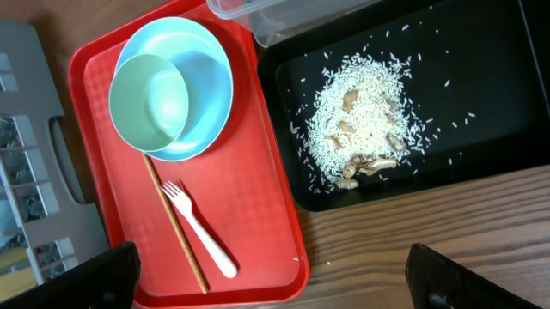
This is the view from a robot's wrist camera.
Question for the scene: gripper goes 20 inches ahead in its facing direction — is the black tray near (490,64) still beyond it?
no
State the distance between the gripper fingertips and the chopstick. (Unit: inches) No need to be exact.
about 14 inches
Would a 20 inches advance of the TCP along its approach vector fall short of the white fork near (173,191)?
no
Does reaching the round pale plate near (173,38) mean moving the hand left or right?
left
